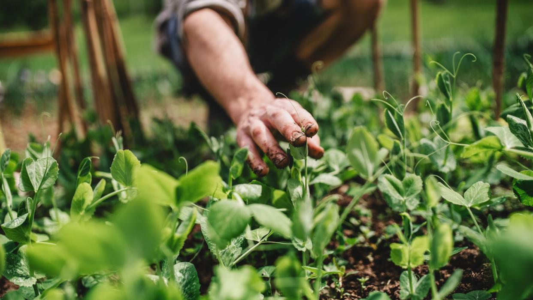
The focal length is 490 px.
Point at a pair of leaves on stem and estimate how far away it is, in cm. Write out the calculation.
Pixel: (240, 218)
Edges: (207, 221), (289, 219)
Size in the image = √((289 - 207)² + (221 - 219)²) = 82 px
True size ≈ 7.5 cm
Distance from the camera = focal length · true size / size in the image = 490 · 7.5 / 82 = 44.8 cm
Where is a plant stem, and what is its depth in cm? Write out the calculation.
Pixel: (481, 233)
Edges: (467, 206), (497, 280)
Size in the image = √((497 - 467)² + (280 - 206)²) = 80 px
True size ≈ 8.4 cm
Distance from the camera = focal length · true size / size in the image = 490 · 8.4 / 80 = 51.5 cm
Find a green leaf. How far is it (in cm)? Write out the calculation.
Pixel: (364, 152)
Edges: (357, 127), (371, 177)
Size in the image = √((371 - 357)² + (177 - 127)²) = 52 px
True size ≈ 5.6 cm
Distance from the camera = focal length · true size / size in the image = 490 · 5.6 / 52 = 52.8 cm
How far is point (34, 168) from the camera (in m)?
0.586
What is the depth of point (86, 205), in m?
0.571
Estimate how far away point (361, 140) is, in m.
0.525
